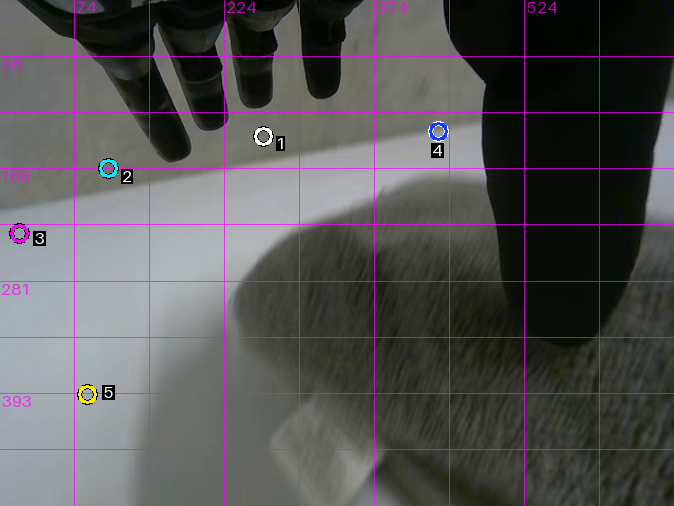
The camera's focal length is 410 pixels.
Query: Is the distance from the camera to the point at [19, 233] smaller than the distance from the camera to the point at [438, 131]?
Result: Yep
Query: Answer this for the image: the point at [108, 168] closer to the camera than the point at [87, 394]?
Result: Nope
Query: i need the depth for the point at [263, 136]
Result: Maybe 64.9cm.
